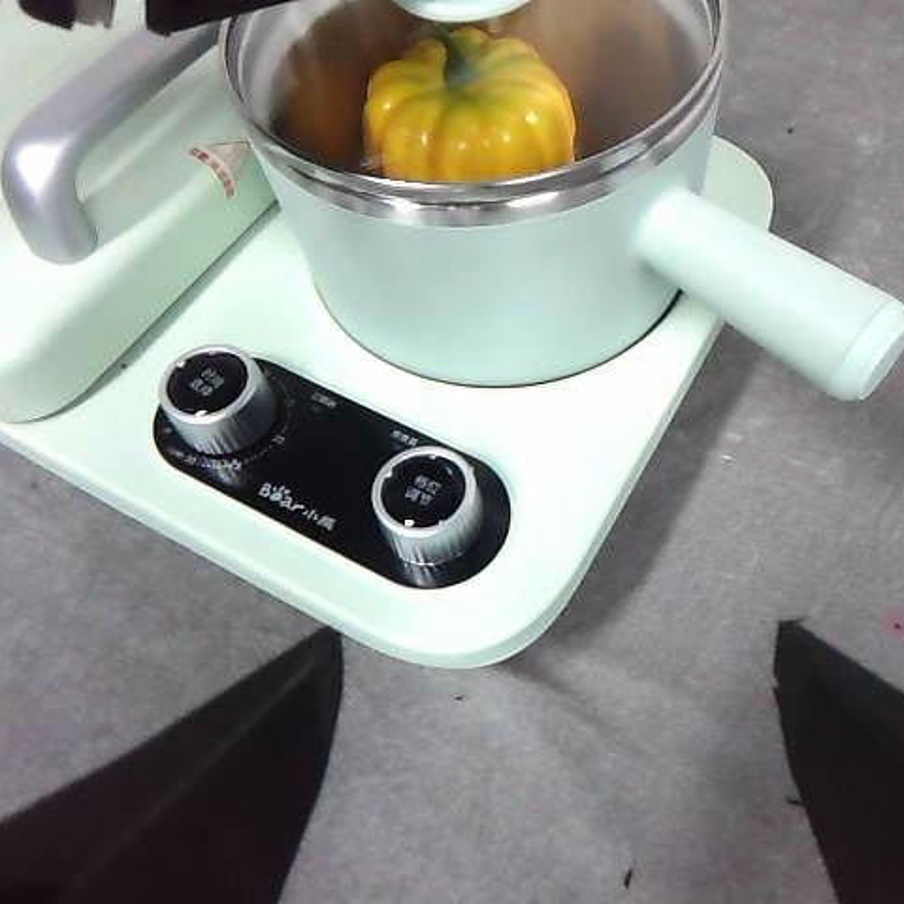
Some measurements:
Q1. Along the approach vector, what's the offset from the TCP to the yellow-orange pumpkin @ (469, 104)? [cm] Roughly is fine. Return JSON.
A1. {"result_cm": 23}

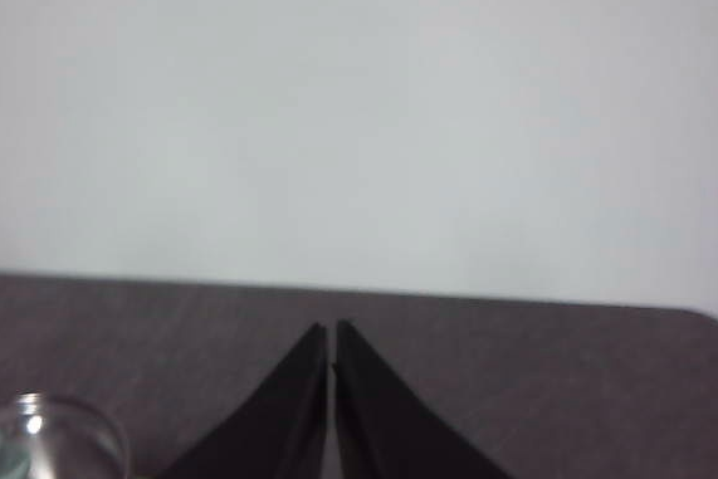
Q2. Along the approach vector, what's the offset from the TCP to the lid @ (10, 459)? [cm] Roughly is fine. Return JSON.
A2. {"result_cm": 14}

